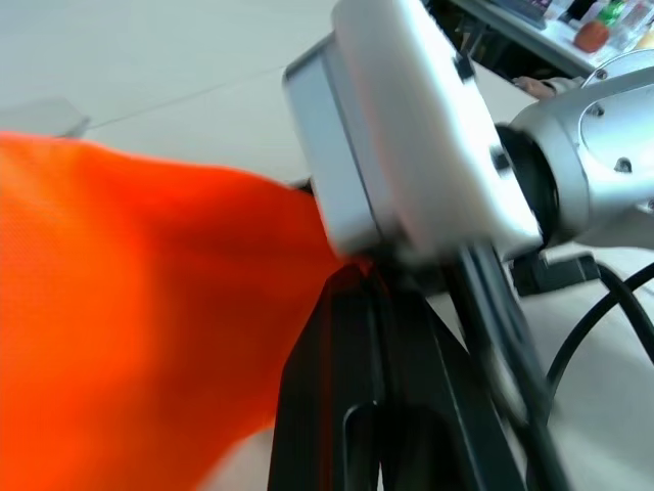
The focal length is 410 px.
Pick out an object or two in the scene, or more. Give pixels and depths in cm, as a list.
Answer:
- orange fabric [132,308]: 14.3 cm

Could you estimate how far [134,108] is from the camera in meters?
0.241

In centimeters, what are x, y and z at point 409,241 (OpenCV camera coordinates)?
(1.5, -0.1, 7.2)

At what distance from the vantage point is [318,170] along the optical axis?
8.0cm

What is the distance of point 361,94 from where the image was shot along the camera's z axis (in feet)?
0.239

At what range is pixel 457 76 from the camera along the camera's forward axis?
6.8 cm

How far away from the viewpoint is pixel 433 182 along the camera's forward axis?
0.065 meters

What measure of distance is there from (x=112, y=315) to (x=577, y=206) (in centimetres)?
15.8

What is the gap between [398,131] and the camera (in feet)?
0.222

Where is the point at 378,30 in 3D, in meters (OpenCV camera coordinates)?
(0.009, -0.037, 0.069)

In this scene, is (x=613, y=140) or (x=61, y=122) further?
(x=61, y=122)

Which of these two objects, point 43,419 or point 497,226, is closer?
point 497,226

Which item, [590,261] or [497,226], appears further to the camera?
[590,261]

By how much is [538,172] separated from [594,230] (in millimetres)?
30

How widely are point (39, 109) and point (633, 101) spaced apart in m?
0.265

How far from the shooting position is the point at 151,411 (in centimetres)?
12.9

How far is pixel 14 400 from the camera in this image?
0.394ft
